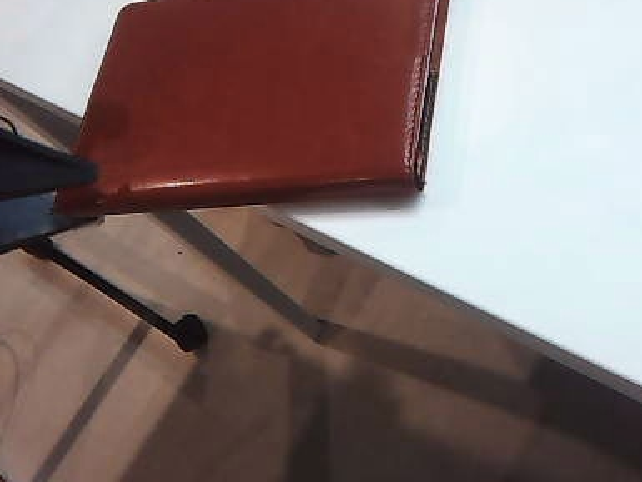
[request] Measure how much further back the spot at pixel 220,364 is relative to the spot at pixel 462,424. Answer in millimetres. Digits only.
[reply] 231
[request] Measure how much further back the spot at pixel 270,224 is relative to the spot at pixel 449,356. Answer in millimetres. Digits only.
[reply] 261
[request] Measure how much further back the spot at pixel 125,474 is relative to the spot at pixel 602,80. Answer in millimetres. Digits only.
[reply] 942
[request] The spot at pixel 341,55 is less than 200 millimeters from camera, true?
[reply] nope
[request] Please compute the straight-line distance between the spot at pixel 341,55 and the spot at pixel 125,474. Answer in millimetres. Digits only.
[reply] 1073
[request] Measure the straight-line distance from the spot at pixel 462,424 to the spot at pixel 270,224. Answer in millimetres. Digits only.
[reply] 517
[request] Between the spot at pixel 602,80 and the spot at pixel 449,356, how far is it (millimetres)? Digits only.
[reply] 821
